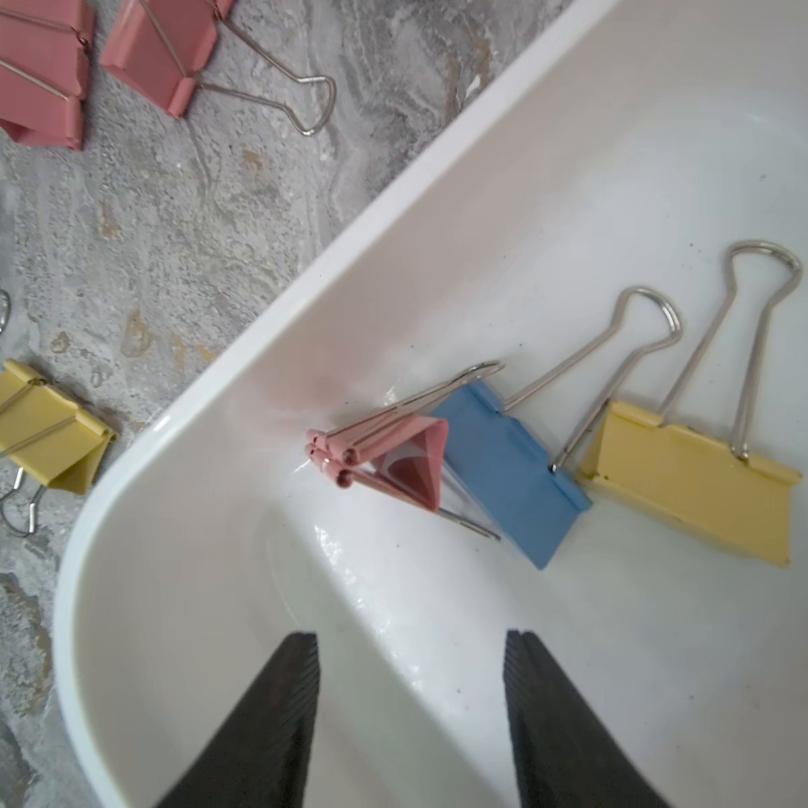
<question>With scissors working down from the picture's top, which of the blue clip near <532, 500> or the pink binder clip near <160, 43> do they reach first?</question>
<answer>The pink binder clip</answer>
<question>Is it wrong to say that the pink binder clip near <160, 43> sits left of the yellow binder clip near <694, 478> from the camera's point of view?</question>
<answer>No</answer>
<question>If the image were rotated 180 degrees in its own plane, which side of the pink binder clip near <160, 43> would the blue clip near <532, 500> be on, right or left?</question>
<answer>Left</answer>
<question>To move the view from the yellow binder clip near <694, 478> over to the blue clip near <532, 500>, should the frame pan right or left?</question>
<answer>Left</answer>
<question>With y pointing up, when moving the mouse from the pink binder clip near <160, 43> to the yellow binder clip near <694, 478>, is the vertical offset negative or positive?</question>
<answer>Negative</answer>
